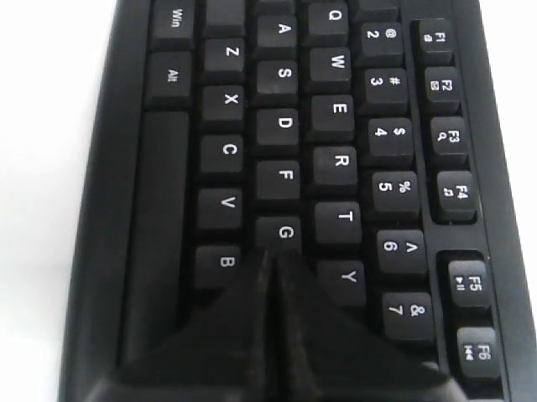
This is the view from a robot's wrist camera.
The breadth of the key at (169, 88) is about 16 millimetres.
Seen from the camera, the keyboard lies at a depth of 140 millimetres.
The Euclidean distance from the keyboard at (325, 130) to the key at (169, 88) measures 57 millimetres.
